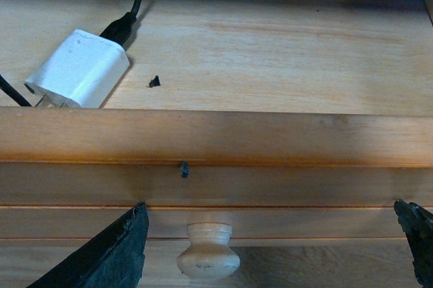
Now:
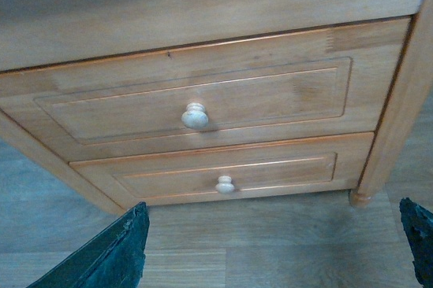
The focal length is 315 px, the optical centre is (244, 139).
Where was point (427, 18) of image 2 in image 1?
out of view
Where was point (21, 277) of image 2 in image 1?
out of view
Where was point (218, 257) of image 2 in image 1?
hidden
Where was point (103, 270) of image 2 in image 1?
on the gripper
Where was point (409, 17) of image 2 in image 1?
out of view
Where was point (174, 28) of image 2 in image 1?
out of view
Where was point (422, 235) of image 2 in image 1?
on the gripper
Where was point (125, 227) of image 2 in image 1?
on the gripper
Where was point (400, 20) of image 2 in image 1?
out of view
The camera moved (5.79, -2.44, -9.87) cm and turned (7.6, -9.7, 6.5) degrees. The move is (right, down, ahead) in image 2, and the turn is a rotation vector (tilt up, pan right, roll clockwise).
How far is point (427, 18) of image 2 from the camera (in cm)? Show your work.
Match in image 1: out of view, so can't triangulate
Depth ≈ 23.2 cm
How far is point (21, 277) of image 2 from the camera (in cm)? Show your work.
Match in image 1: out of view, so can't triangulate
Depth ≈ 58.3 cm
